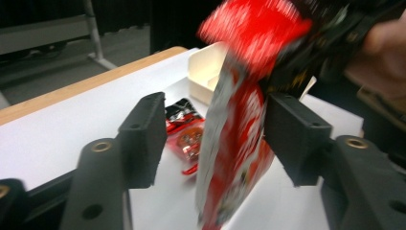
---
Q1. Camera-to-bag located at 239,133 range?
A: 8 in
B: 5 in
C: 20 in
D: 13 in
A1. B

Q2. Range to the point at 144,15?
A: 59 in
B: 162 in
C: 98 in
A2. C

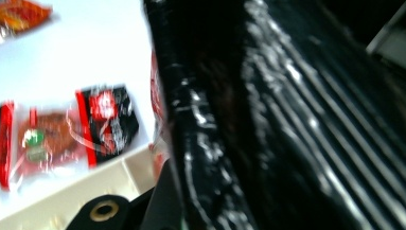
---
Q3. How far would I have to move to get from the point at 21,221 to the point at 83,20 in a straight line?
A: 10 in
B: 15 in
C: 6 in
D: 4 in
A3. B

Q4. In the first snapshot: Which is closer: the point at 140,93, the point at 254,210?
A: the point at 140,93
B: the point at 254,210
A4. B

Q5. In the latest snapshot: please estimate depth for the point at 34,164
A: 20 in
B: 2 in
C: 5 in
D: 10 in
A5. D

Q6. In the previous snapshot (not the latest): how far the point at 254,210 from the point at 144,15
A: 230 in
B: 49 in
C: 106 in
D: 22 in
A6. C

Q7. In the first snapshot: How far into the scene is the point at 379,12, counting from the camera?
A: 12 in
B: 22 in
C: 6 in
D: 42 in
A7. C

